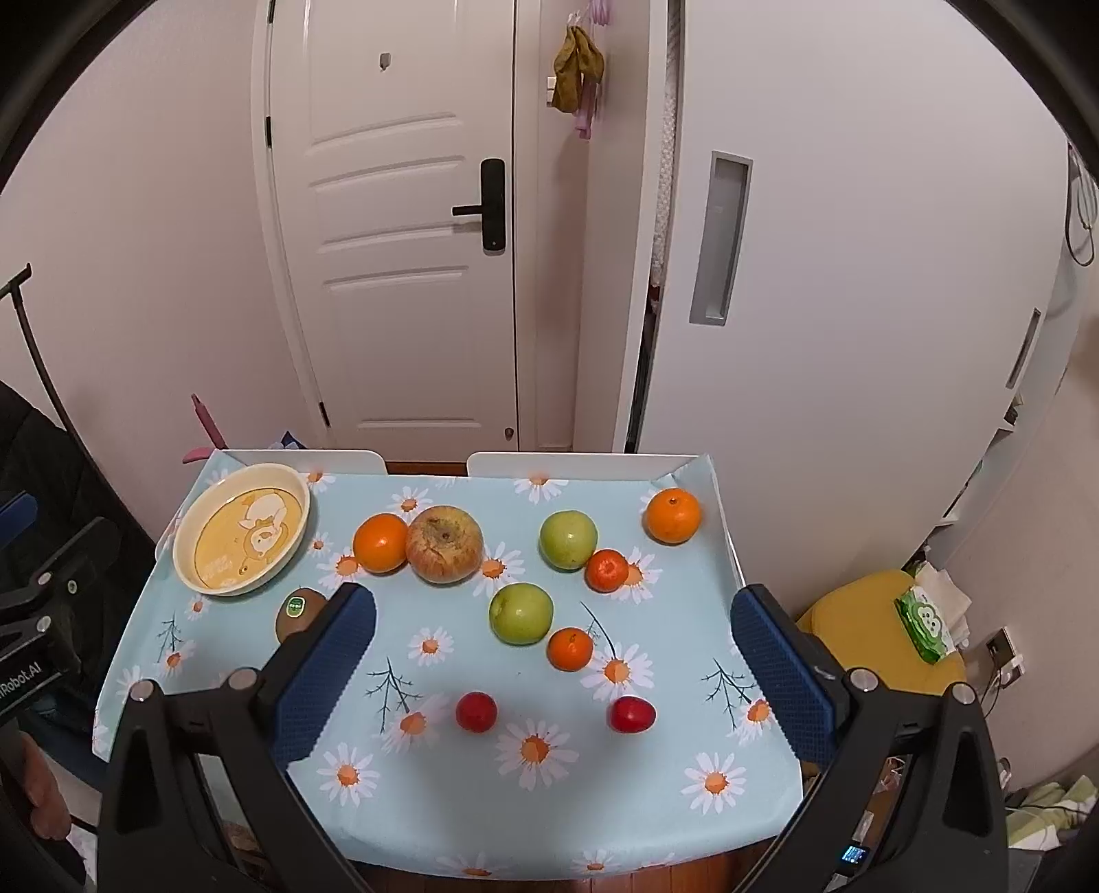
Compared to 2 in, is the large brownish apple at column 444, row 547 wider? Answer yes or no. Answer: yes
